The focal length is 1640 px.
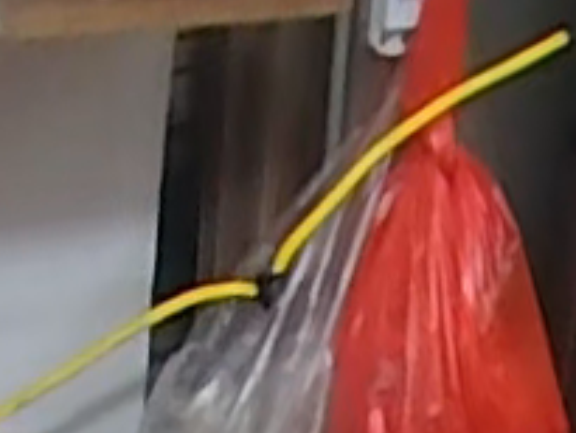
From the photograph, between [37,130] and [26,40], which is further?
[37,130]

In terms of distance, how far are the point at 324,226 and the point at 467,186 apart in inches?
3.64

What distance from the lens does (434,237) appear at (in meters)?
0.981

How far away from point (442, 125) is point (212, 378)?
0.205 m

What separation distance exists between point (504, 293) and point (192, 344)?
18.8cm

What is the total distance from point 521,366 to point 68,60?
13.72 inches

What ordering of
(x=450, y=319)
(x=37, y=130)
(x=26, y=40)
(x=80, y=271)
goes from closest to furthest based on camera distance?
(x=26, y=40) < (x=37, y=130) < (x=450, y=319) < (x=80, y=271)

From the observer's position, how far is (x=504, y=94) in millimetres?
996

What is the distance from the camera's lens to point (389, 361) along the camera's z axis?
91.8cm

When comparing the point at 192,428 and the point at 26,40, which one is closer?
the point at 26,40

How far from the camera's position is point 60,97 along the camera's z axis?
81.7cm

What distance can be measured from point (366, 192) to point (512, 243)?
90 mm

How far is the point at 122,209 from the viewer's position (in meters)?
1.003

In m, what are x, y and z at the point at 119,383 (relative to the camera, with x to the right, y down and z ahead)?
(-0.113, 0.112, 1.094)

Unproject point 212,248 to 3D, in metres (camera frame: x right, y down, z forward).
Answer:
(-0.052, 0.022, 1.128)

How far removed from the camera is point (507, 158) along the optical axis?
1006 millimetres

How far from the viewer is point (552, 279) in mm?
1036

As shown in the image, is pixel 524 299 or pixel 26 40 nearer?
pixel 26 40

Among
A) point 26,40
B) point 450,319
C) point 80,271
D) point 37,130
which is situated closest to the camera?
point 26,40

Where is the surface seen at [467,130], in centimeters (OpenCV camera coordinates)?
(10.6, -5.1, 98.1)

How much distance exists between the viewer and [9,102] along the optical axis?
794 mm

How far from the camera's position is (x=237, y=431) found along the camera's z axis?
37.05 inches

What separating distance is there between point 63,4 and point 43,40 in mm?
34
